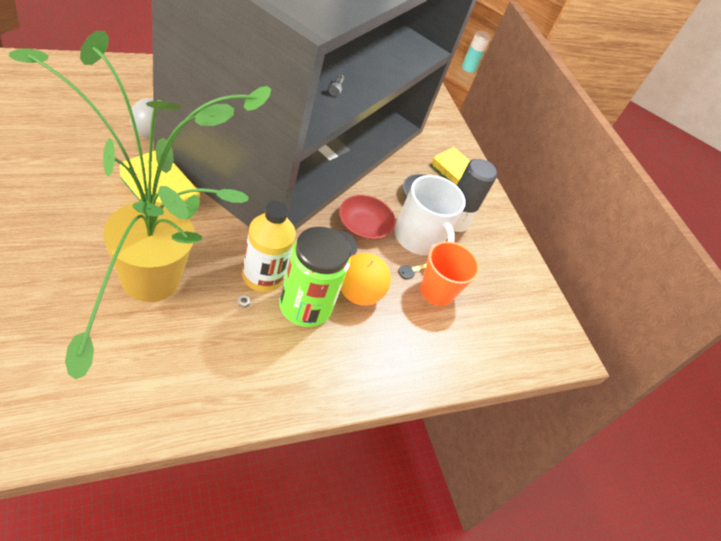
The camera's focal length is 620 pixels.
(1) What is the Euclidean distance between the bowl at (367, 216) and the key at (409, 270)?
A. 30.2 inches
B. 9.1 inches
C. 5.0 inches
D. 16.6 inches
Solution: C
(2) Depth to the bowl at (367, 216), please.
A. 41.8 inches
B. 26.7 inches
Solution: A
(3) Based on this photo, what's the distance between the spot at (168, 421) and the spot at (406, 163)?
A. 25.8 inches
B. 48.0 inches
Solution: A
